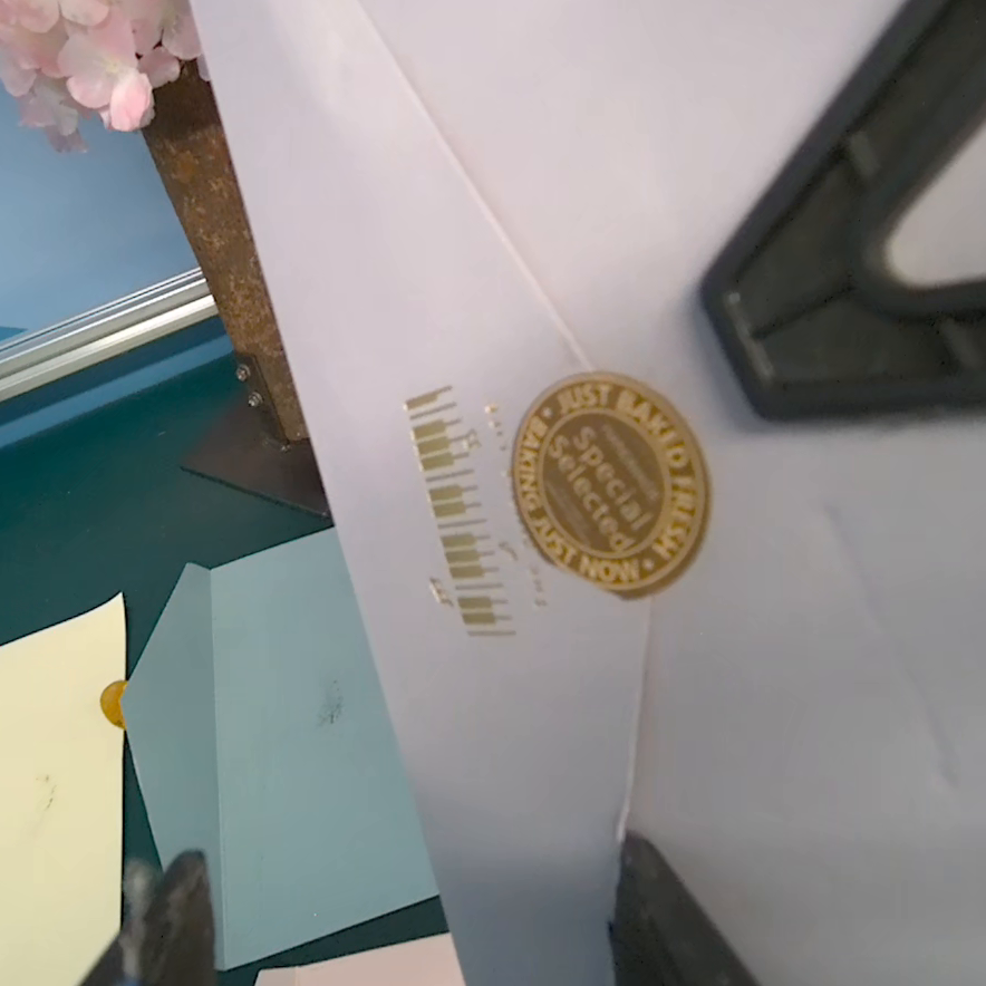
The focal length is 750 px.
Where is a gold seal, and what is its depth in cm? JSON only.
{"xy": [608, 474], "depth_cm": 8.4}
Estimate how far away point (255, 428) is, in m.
0.547
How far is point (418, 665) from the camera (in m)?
0.107
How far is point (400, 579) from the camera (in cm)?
10.8
